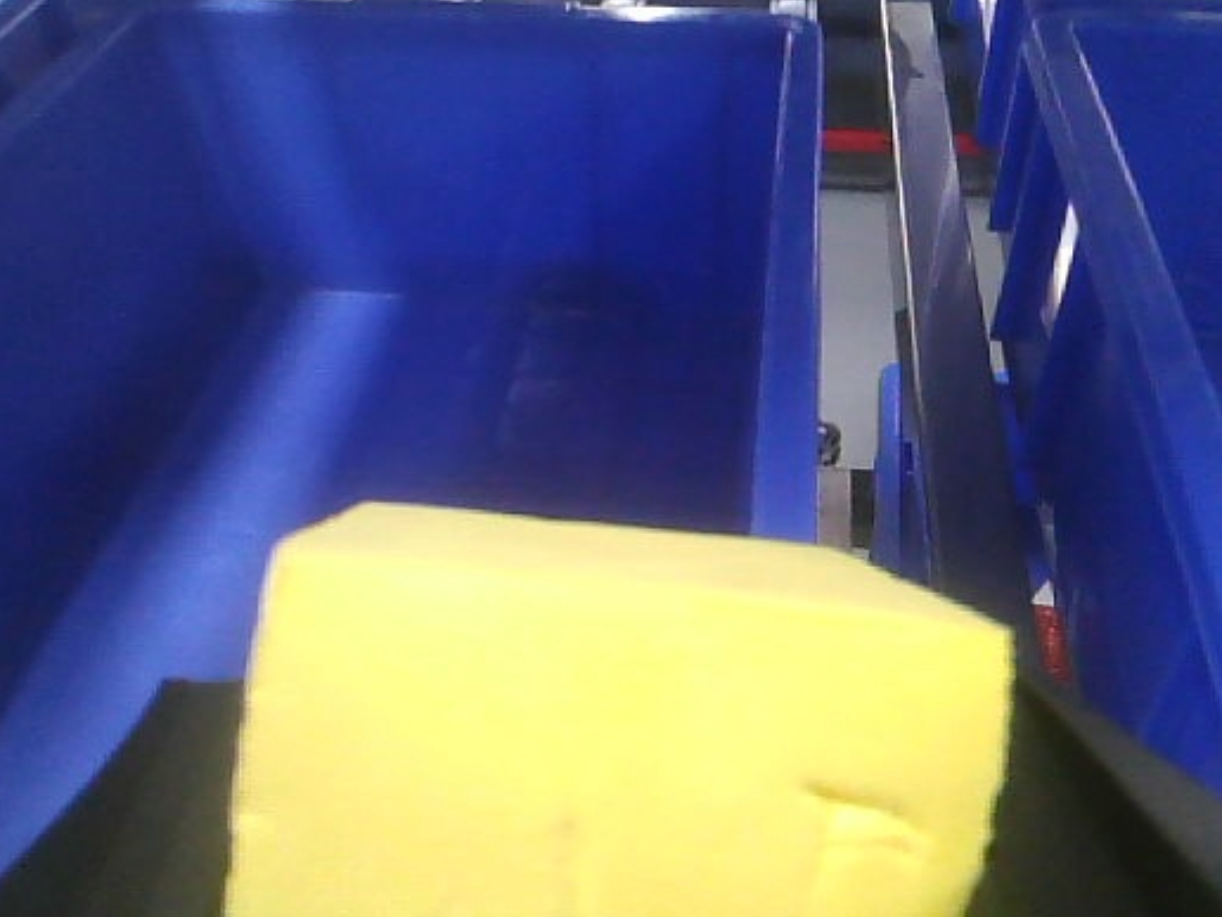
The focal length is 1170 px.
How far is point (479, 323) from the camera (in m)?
0.661
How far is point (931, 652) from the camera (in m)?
0.080
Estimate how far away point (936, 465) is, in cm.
52.1
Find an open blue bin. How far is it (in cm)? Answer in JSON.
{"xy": [529, 264], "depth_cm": 65.7}
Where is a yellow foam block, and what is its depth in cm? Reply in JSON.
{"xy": [624, 783], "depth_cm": 7.7}
